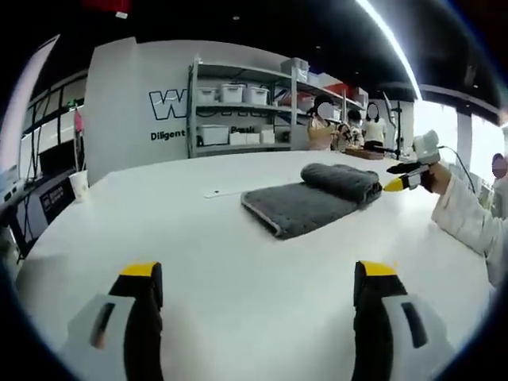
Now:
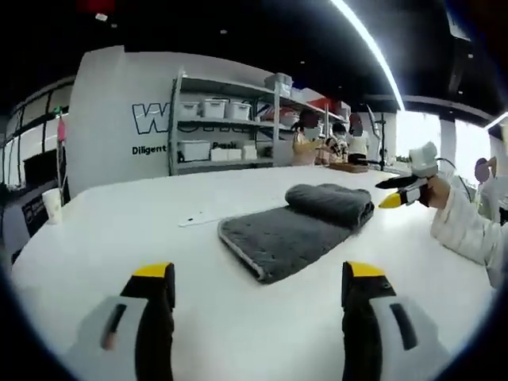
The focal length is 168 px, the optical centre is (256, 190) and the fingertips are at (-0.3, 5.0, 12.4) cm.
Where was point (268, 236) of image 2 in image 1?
[285, 204]
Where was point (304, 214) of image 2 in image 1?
[317, 189]
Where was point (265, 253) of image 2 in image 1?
[282, 216]
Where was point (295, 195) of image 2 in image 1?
[310, 172]
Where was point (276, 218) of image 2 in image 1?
[292, 191]
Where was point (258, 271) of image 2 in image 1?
[275, 228]
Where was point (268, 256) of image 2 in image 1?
[284, 218]
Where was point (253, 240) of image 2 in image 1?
[272, 206]
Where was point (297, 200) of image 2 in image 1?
[311, 176]
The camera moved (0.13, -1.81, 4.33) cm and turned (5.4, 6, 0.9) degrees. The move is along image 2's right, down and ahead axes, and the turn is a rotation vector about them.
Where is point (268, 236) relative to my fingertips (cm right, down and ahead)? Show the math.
Match in image 1: (285, 204)
Lens distortion: too large to triangulate
Estimated depth: about 23.9 cm
Right of the camera: about 1.7 cm
Down from the camera: about 6.8 cm
From the fingertips = (right, down, depth) - fingertips = (1.7, 6.8, 23.9) - (-0.3, 5.0, 12.4) = (2.0, 1.8, 11.5) cm
Between the fingers? no
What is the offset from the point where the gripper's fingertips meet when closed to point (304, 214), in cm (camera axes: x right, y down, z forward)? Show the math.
Match in image 1: (317, 189)
Lens distortion: too large to triangulate
Estimated depth: about 32.0 cm
Right of the camera: about 9.4 cm
Down from the camera: about 4.8 cm
From the fingertips = (right, down, depth) - fingertips = (9.4, 4.8, 32.0) - (-0.3, 5.0, 12.4) = (9.7, -0.2, 19.6) cm
Between the fingers? no
